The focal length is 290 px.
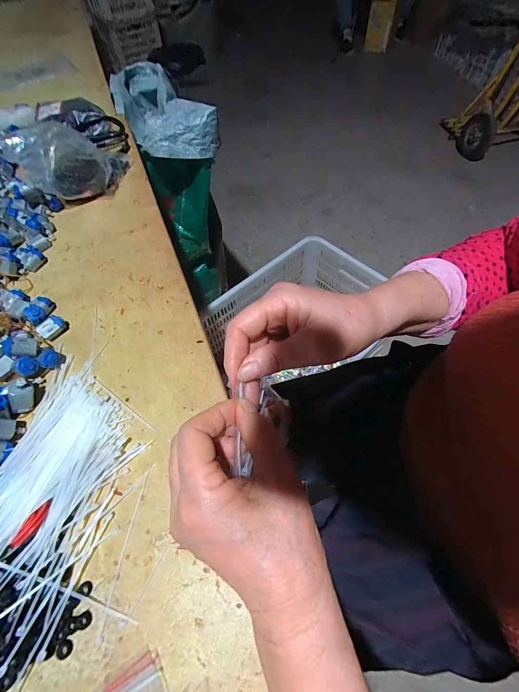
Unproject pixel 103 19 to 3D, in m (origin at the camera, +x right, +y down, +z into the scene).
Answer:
(-0.799, -1.675, 1.510)

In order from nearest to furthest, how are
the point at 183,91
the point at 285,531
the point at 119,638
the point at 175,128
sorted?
the point at 285,531
the point at 119,638
the point at 175,128
the point at 183,91

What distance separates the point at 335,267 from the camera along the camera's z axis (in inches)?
40.35

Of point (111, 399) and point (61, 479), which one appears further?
point (111, 399)

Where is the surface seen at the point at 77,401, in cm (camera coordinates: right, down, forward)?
(-18.2, 5.5, 29.3)

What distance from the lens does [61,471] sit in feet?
0.831

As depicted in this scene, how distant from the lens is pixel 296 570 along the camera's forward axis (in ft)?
0.481

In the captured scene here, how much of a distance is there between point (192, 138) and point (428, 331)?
1.779 feet

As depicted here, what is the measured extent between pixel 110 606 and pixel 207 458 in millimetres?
161

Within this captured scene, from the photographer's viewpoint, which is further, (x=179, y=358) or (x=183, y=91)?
(x=183, y=91)

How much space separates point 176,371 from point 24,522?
167 mm

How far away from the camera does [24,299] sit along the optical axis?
0.358m

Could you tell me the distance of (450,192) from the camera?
159.0 centimetres

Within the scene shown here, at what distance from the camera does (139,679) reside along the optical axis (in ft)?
0.643

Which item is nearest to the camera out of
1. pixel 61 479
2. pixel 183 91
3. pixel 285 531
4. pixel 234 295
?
pixel 285 531

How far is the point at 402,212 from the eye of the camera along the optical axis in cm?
151.0

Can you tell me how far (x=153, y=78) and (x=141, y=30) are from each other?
4.443ft

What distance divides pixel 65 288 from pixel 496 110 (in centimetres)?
232.3

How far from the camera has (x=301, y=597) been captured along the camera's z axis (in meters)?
0.144

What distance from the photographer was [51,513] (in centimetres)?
23.6

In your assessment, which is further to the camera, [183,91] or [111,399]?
[183,91]

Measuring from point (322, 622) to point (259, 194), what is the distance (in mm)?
1739

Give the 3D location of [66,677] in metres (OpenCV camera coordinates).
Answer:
(-0.131, 0.225, 0.199)
